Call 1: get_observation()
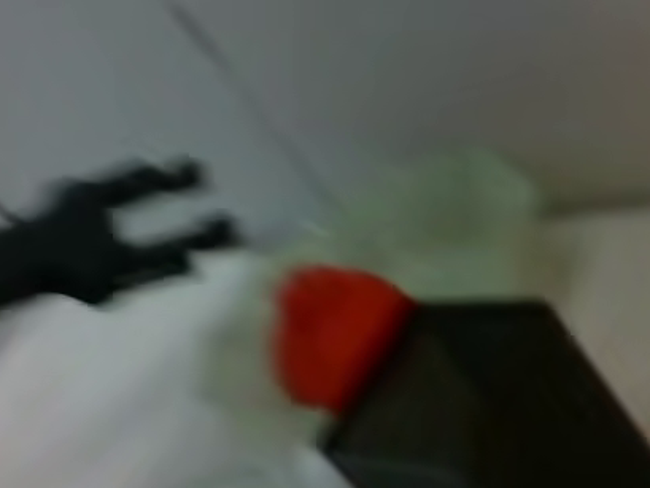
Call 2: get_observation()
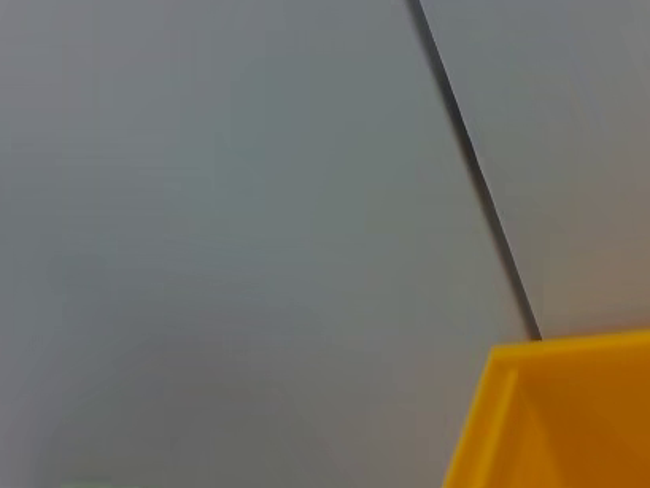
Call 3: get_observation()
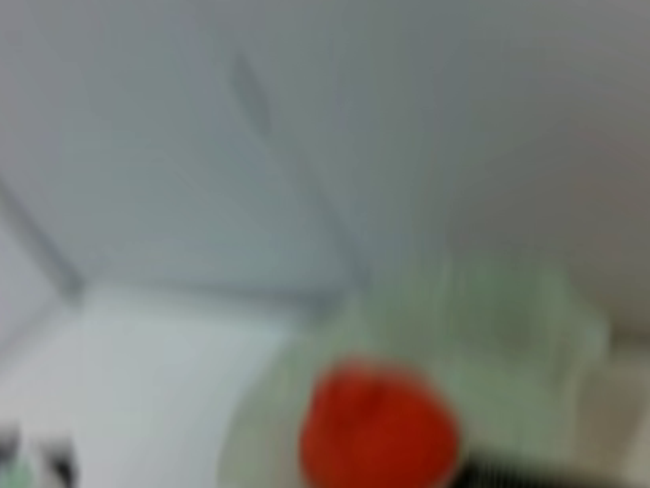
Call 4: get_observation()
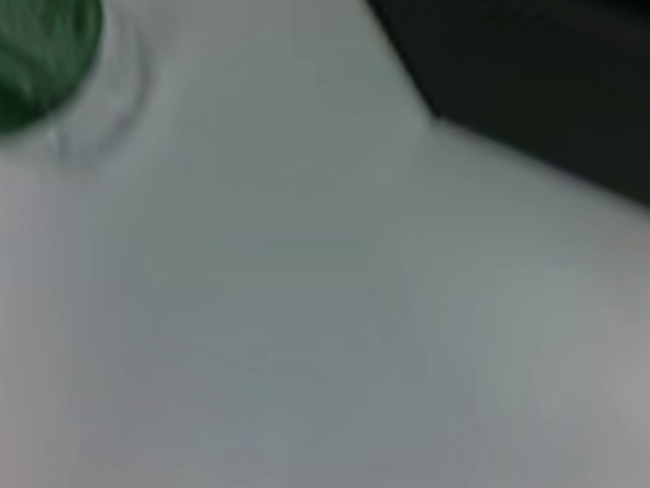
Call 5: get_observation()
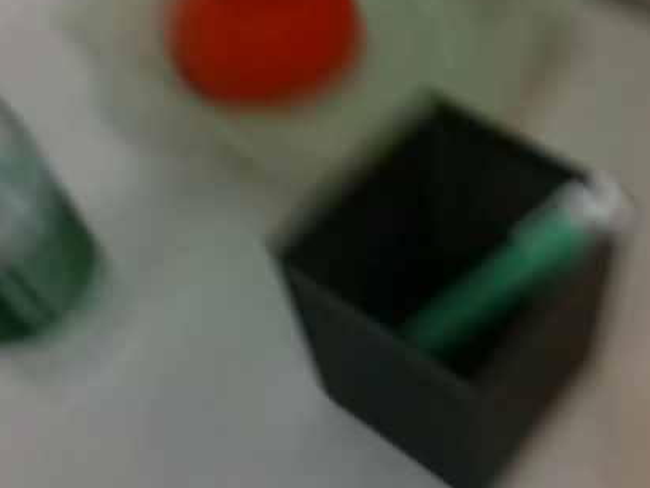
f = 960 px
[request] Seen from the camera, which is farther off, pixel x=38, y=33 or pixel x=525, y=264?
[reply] pixel x=38, y=33
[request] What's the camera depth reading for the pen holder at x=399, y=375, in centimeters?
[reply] 27.1
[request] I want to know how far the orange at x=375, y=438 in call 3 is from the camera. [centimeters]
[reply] 47.5
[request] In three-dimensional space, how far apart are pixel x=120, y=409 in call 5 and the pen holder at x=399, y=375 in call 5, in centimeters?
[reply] 13.1
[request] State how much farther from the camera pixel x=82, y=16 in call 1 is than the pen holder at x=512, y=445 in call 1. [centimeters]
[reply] 35.5
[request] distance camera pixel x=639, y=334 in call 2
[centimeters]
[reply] 31.3
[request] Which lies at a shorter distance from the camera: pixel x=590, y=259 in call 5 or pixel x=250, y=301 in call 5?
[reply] pixel x=590, y=259 in call 5
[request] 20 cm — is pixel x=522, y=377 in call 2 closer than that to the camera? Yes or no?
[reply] no
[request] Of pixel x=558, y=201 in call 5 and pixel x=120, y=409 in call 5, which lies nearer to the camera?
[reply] pixel x=558, y=201 in call 5
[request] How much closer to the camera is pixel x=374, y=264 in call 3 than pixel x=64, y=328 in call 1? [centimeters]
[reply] 30.6
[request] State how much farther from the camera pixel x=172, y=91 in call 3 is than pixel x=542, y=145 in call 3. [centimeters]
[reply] 16.8
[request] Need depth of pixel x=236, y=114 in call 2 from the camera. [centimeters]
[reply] 35.4
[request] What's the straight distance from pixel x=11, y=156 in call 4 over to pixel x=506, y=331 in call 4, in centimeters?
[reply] 15.9
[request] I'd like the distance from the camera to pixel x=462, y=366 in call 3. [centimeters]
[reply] 56.3
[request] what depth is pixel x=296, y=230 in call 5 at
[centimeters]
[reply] 27.0
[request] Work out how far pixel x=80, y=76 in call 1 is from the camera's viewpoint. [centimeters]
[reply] 73.5
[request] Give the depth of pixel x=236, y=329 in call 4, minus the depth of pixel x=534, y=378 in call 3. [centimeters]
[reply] -25.3
